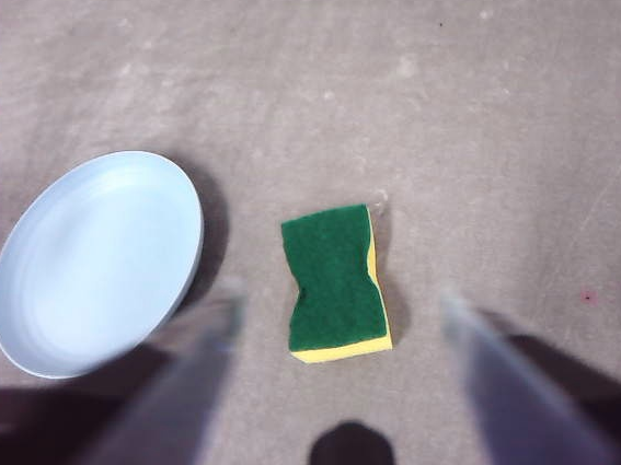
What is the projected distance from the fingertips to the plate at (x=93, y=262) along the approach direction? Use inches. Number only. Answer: 10.9
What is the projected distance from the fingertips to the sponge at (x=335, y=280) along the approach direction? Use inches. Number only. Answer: 7.3
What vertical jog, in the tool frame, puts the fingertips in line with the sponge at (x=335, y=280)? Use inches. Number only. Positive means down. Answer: 4.1
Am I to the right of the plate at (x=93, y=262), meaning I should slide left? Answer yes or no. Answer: yes
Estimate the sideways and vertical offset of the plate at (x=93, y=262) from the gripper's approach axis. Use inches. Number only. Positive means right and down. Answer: -8.7, 5.4
